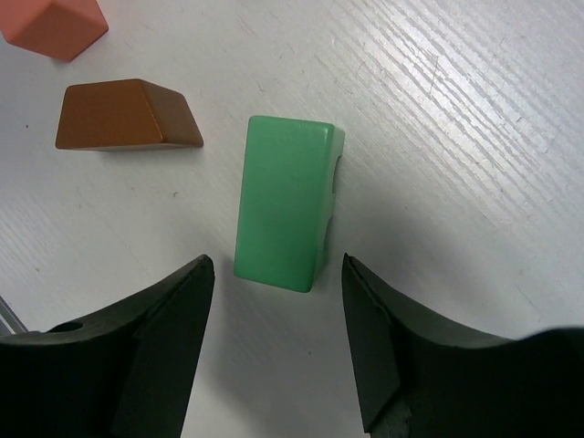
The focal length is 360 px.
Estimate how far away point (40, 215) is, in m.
0.193
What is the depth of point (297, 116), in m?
0.146
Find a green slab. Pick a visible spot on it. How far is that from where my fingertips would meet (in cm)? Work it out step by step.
Where the fingertips would meet: at (277, 264), depth ≈ 14.9 cm
Green slab: at (286, 204), depth ≈ 12.4 cm
Ahead = object depth − fingertip depth = 12.4 − 14.9 = -2.5 cm
Right of the fingertips ≈ 0.4 cm
Down from the fingertips ≈ -2.3 cm
Straight-line distance = √(ahead² + right² + down²) = √((-2.5)² + 0.4² + (-2.3)²) = 3.4 cm
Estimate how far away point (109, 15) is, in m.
0.162
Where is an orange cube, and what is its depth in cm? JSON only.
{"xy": [57, 29], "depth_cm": 15.0}
